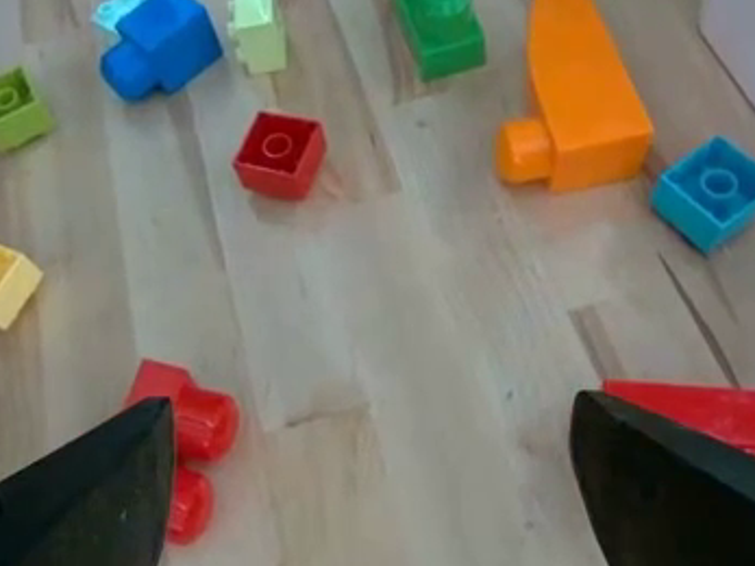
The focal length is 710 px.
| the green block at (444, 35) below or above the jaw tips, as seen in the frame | above |
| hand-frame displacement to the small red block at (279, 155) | 1 inch to the left, 0 inches up, 9 inches forward |
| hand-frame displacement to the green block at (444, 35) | 2 inches to the right, 2 inches up, 10 inches forward |
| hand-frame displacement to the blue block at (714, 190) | 6 inches to the right, 0 inches up, 7 inches forward |
